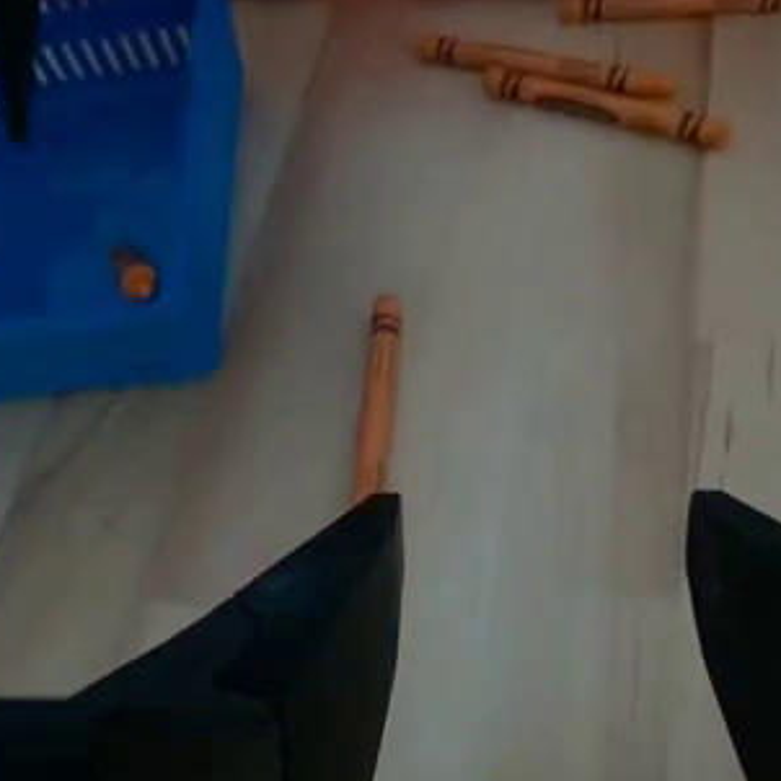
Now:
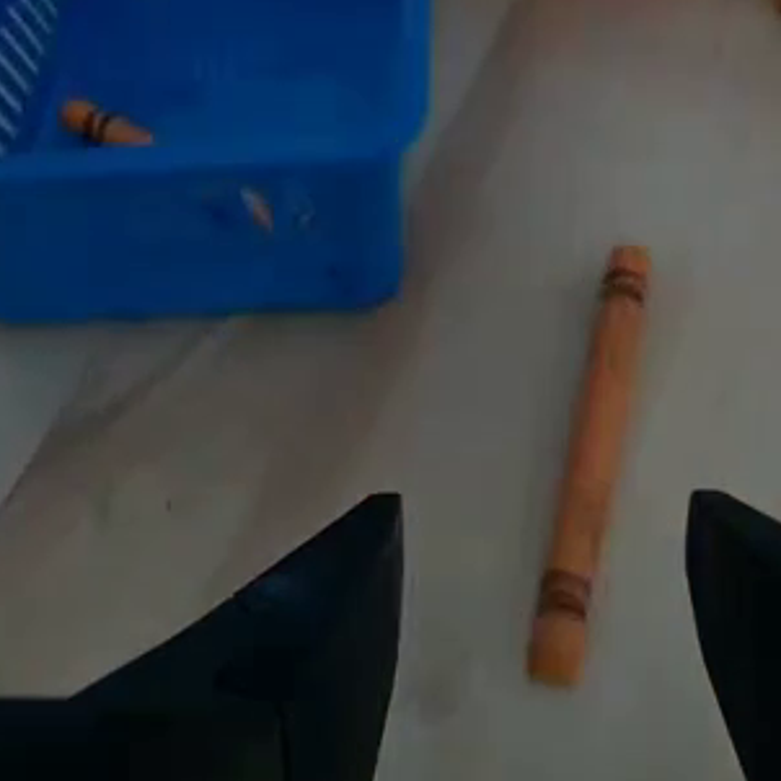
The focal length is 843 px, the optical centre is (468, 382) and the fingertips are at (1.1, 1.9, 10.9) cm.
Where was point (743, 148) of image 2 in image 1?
[463, 206]
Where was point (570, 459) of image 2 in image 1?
[357, 448]
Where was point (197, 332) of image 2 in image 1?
[107, 402]
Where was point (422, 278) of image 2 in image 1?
[250, 339]
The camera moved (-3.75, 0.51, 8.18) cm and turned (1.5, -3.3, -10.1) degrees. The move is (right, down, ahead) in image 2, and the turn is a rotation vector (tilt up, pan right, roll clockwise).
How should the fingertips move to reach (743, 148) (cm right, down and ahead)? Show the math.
In image 1: (463, 206)
Lens distortion: small
Corrected for the turn = (463, 206) rotated by (-1.5, 3.3, 10.1) degrees = (540, 235)
Parallax in x = 540 - 743 = -203 px
Pixels from centre = 540 - 468 = 72 px
Depth = (focal length · move right - pixels from centre · move ahead) / parallax = (843 · (-3.75) - 72 · 8.18) / (-203) = (-3161.25 - 588.96) / (-203) = -3750.21 / (-203) = 18.5 cm
Right of the camera = (x - centre x) · depth / focal length = (743 - 468) · 18.5 / 843 = 6.0 cm
Down from the camera = (y - centre y) · depth / focal length = (148 - 382) · 18.5 / 843 = -5.1 cm
Offset = (right, down, depth) - fingertips = (6.0, -5.1, 18.5) - (1.1, 1.9, 10.9) = (4.9, -7.0, 7.6) cm
Between the fingers? no
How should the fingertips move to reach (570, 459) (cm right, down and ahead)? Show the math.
In image 1: (357, 448)
Lens distortion: small
Corrected for the turn = (357, 448) rotated by (-1.5, 3.3, 10.1) degrees = (394, 453)
Parallax in x = 394 - 570 = -176 px
Pixels from centre = 394 - 468 = -74 px
Depth = (focal length · move right - pixels from centre · move ahead) / parallax = (843 · (-3.75) - (-74) · 8.18) / (-176) = (-3161.25 - (-605.32)) / (-176) = -2555.93 / (-176) = 14.5 cm
Right of the camera = (x - centre x) · depth / focal length = (570 - 468) · 14.5 / 843 = 1.8 cm
Down from the camera = (y - centre y) · depth / focal length = (459 - 382) · 14.5 / 843 = 1.3 cm
Offset = (right, down, depth) - fingertips = (1.8, 1.3, 14.5) - (1.1, 1.9, 10.9) = (0.7, -0.6, 3.6) cm
Between the fingers? no
